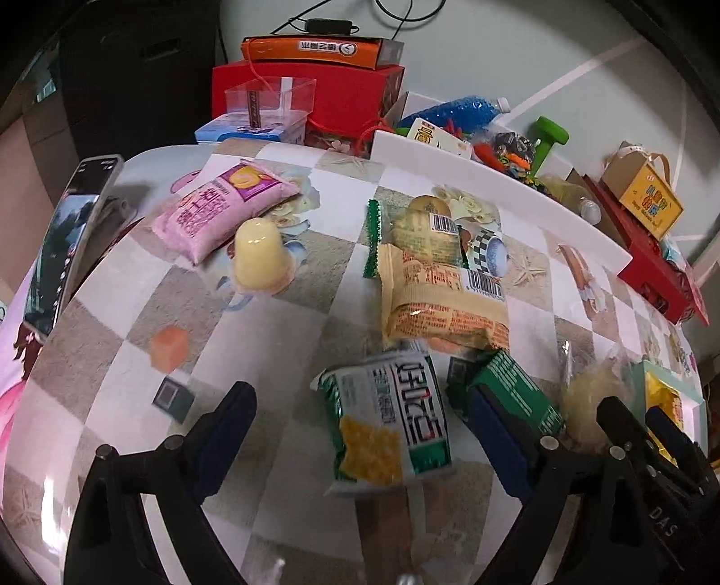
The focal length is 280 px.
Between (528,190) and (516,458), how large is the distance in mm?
298

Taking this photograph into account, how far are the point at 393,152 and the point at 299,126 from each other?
16.6cm

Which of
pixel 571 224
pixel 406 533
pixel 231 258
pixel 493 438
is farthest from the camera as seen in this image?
pixel 571 224

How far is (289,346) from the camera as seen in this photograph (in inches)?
5.96

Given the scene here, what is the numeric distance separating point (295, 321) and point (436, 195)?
172 millimetres

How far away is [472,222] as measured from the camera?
0.740ft

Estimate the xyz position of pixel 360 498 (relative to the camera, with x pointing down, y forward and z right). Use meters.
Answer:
(0.093, 0.113, 0.001)

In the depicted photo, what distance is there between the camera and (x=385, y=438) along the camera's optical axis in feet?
0.353

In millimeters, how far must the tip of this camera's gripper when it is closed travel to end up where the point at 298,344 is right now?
44

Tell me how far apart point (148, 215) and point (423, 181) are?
25.0cm

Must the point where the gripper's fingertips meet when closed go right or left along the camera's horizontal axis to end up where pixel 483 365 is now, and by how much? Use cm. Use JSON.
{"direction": "right", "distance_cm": 7.1}

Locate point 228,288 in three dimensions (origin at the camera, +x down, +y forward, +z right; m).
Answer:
(-0.014, 0.165, -0.084)

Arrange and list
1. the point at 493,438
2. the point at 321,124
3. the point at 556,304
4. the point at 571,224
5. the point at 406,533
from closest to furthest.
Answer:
the point at 493,438 < the point at 406,533 < the point at 556,304 < the point at 571,224 < the point at 321,124

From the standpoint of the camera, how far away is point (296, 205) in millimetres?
211

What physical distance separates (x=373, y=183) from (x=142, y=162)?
30.8 centimetres

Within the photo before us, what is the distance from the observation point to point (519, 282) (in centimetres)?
20.9

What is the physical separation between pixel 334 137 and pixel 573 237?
0.379m

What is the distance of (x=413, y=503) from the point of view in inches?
4.50

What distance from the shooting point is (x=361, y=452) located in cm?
10.4

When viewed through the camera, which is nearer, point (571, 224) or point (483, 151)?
point (571, 224)

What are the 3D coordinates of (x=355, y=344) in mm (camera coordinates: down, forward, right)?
(20, 159, -2)

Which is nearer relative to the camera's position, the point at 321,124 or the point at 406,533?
the point at 406,533

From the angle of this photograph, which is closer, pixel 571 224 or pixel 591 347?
pixel 591 347

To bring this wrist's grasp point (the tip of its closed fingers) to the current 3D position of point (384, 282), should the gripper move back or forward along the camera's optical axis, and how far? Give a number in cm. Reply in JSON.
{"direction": "forward", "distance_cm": 2.0}

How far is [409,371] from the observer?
0.416 ft

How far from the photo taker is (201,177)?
0.214 metres

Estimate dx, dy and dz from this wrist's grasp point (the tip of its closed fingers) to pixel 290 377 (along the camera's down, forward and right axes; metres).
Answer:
(0.001, 0.012, -0.036)
